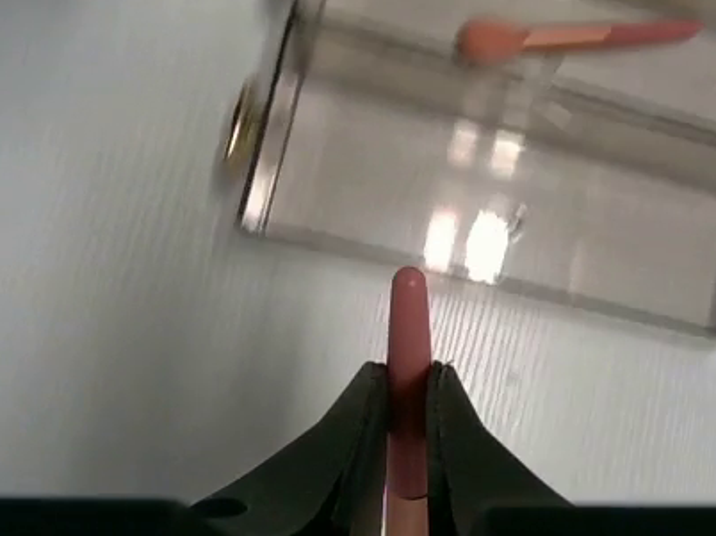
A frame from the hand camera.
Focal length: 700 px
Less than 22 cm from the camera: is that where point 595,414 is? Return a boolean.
false
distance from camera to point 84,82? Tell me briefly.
Its depth is about 31.9 cm.
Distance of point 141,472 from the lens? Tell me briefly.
It's roughly 30.1 cm from the lens.
